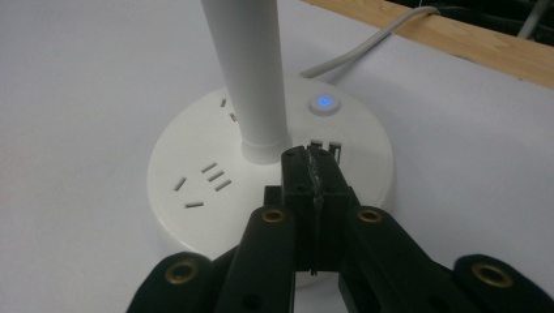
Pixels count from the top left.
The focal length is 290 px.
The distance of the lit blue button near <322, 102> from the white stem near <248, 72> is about 6 centimeters.
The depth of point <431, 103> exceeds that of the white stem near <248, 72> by 10 centimeters.
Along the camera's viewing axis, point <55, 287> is 13 centimeters out.
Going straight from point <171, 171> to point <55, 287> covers 8 centimeters.
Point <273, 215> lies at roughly 7 centimeters from the camera.
